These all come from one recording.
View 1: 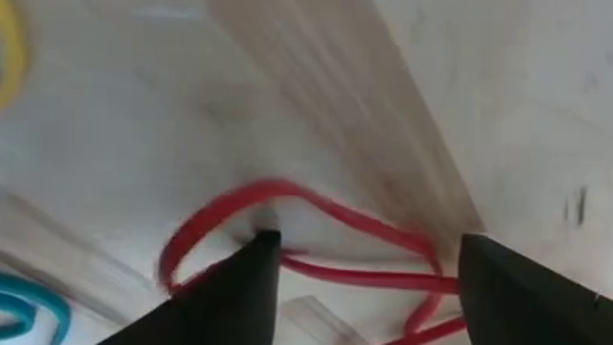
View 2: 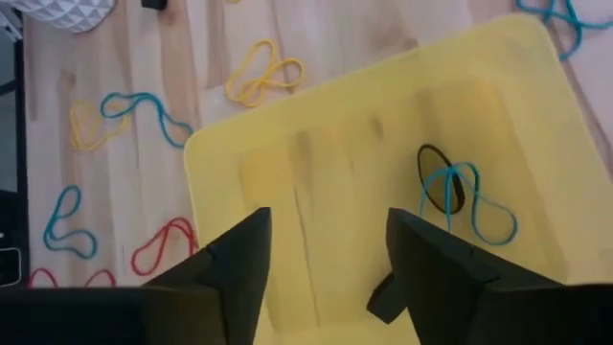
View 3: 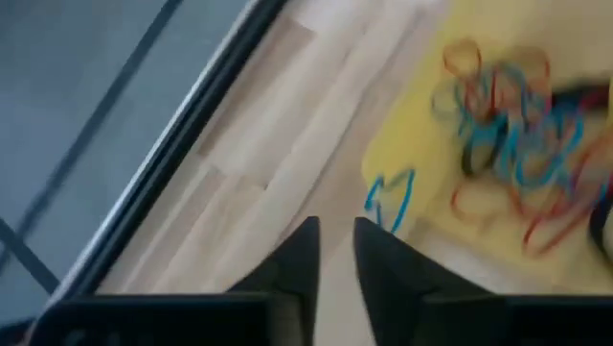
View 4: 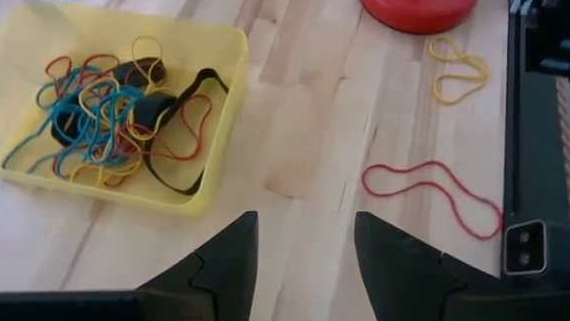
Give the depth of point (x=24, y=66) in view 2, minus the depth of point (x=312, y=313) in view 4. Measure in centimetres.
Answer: 15.4
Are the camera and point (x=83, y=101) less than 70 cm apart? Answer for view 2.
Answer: yes
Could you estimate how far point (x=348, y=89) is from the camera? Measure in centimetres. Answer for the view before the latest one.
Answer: 29.9
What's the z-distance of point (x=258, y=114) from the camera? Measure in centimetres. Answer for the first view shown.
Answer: 7.5
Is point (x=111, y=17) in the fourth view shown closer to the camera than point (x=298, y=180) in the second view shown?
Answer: no
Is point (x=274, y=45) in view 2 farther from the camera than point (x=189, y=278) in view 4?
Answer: yes
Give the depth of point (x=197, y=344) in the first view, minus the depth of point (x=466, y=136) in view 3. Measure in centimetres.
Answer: -20.3
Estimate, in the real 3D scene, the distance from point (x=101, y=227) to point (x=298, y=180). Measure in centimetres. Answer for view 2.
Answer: 24.3
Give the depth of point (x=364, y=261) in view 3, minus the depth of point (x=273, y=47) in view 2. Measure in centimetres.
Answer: -21.6
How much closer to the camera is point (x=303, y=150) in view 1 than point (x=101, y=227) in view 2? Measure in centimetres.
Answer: 27.0
